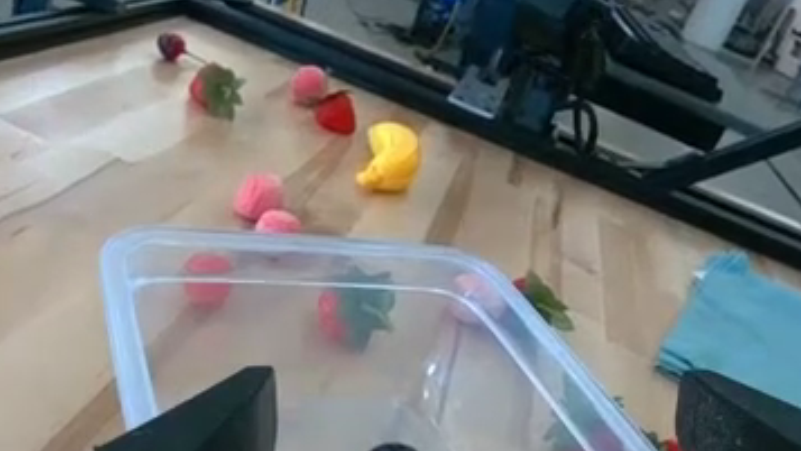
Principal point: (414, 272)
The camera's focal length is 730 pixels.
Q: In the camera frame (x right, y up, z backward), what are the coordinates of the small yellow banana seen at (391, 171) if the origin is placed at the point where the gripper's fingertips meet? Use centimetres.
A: [-2.7, 9.4, -43.1]
